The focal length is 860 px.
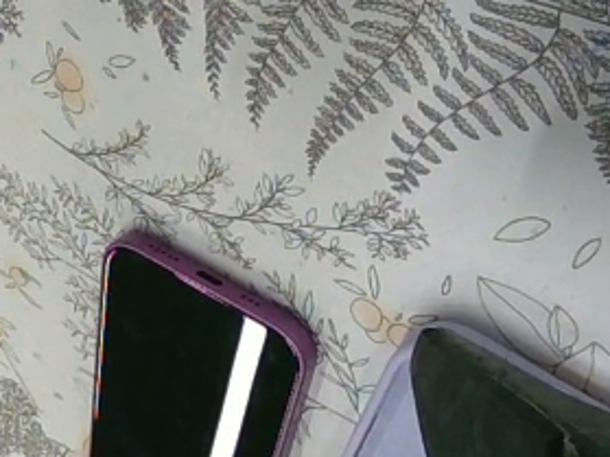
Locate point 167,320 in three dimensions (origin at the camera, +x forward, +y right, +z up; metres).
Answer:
(0.252, -0.041, -0.027)

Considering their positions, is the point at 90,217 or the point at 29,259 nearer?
the point at 90,217

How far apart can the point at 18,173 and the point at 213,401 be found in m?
0.096

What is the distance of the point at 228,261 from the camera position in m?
0.238

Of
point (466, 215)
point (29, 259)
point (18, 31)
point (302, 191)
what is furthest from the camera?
point (29, 259)

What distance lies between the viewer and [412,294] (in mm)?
211

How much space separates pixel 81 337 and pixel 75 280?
2.6 cm

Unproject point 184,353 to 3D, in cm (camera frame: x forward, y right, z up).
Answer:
(25.5, -3.6, -3.7)

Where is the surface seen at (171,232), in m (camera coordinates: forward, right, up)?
(0.245, -0.039, -0.001)

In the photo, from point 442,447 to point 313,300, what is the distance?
94 mm

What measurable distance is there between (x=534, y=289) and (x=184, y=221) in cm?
9.6

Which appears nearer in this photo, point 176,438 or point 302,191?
point 302,191

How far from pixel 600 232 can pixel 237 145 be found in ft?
0.285

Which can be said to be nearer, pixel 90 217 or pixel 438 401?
pixel 438 401

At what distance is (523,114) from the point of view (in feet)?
0.577

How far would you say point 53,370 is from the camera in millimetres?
316

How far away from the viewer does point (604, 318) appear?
0.188 meters

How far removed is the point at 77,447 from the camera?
335mm

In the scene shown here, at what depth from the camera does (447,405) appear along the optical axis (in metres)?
0.135

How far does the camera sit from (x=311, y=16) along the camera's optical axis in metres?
0.189

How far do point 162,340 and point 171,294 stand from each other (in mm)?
19

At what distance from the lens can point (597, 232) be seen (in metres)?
0.180

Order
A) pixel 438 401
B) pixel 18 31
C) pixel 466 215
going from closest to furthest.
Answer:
1. pixel 438 401
2. pixel 466 215
3. pixel 18 31
